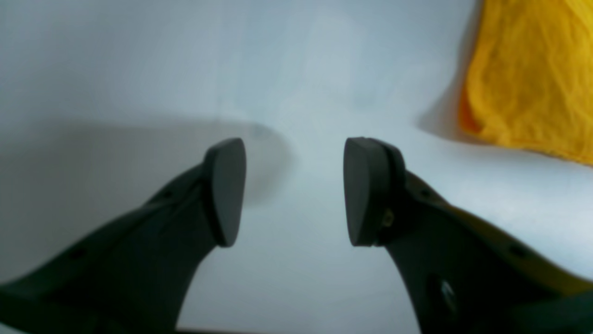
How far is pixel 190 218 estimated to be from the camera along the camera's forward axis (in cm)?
7.9

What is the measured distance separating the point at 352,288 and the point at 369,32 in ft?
0.50

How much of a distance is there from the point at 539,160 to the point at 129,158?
255 millimetres

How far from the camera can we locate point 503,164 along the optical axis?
0.16 metres

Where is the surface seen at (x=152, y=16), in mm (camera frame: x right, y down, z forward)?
(-78, -80, 130)

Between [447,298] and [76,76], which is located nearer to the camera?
[447,298]

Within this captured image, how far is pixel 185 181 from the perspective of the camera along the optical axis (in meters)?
0.09

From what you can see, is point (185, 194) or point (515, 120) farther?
point (515, 120)

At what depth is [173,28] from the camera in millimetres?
132

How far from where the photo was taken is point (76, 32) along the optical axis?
12.5cm

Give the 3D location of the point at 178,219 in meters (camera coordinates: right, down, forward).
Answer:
(-0.036, 0.015, 0.074)

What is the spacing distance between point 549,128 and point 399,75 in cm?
11.3

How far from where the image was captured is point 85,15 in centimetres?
12.5

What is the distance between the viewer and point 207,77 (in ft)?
0.45

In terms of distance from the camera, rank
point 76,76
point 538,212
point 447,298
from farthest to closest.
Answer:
point 538,212 > point 76,76 > point 447,298

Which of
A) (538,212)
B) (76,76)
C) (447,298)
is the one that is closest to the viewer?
(447,298)

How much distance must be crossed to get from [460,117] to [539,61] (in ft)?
0.23

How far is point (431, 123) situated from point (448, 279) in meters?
0.11

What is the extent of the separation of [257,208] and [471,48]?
0.536ft

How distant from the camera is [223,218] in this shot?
9.1 centimetres

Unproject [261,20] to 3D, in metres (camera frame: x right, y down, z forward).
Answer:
(-0.022, -0.082, 0.138)

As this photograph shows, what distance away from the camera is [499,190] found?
6.46 inches

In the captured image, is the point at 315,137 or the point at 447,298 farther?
the point at 315,137
